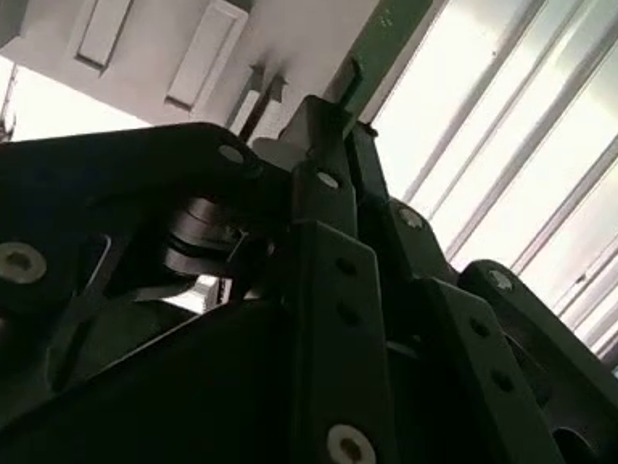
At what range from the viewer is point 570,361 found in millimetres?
109

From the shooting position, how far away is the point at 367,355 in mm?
82

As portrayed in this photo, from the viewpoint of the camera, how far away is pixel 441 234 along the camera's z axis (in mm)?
349

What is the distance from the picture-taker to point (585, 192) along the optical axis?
332 millimetres

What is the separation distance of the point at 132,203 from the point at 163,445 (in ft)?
0.138

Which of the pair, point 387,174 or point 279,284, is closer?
point 279,284

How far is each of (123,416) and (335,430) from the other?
2.2cm

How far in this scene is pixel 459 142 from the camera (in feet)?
1.037

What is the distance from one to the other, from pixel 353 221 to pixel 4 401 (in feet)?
0.218

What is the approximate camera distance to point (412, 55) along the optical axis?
11.36 inches

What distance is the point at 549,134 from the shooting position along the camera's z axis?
31.3 cm

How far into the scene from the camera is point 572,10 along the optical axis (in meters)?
0.277

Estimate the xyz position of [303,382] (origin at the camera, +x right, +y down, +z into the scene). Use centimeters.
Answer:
(-0.1, 1.7, 7.3)

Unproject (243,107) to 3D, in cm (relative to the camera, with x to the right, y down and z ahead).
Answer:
(-3.0, -5.7, 28.8)

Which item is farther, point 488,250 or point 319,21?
point 488,250

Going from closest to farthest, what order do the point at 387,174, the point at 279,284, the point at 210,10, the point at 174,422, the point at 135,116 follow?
the point at 174,422
the point at 279,284
the point at 210,10
the point at 135,116
the point at 387,174

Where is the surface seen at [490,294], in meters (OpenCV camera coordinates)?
(0.034, 0.011, 0.121)

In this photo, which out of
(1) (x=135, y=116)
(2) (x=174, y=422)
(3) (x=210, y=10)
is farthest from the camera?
(1) (x=135, y=116)

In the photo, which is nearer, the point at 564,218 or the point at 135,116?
the point at 135,116

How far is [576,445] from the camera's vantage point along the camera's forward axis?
10.5cm

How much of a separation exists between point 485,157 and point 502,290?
0.694 feet

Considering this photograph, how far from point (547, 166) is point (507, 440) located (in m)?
0.271

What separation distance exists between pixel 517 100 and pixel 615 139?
56 millimetres
